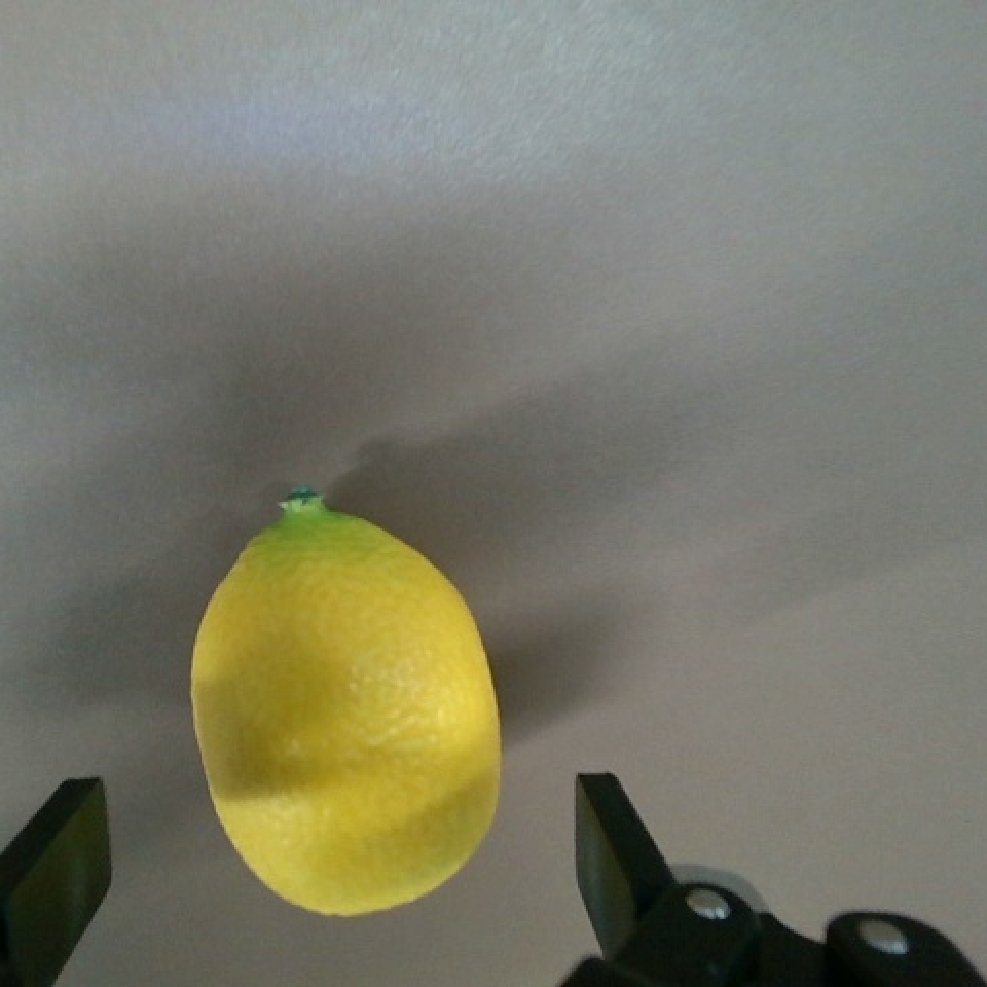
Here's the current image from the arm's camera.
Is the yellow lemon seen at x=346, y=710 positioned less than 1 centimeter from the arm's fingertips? no
